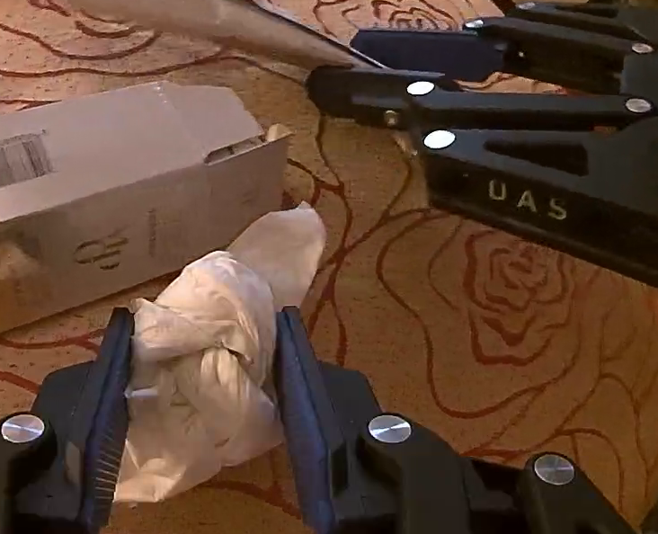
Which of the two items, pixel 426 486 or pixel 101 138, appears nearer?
pixel 426 486

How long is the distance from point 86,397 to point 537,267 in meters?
0.19

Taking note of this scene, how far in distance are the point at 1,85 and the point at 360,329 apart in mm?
137

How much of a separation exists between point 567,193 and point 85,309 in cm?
11.8

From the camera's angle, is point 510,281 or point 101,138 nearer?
point 101,138

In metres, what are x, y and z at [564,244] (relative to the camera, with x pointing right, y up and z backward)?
(0.053, 0.003, -0.117)

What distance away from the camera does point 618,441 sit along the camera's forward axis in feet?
0.67

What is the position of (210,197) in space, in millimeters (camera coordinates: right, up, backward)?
(-30, 18, -139)

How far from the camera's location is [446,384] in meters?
0.18

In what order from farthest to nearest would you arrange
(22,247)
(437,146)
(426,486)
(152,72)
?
(152,72), (437,146), (22,247), (426,486)

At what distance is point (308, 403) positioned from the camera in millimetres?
89

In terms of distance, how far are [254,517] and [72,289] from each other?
74mm

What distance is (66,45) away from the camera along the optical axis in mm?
163

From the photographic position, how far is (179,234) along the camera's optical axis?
5.43 inches

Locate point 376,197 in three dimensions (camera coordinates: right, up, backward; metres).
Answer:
(0.017, 0.024, -0.196)

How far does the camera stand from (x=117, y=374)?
0.09 m

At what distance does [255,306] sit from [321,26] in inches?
6.39

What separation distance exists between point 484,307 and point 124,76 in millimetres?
151

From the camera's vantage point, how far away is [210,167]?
13.3 centimetres

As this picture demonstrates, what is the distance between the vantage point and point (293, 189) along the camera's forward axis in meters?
0.18

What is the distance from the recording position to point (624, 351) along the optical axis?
23.0cm

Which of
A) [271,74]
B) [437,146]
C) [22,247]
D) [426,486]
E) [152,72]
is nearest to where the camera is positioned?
[426,486]
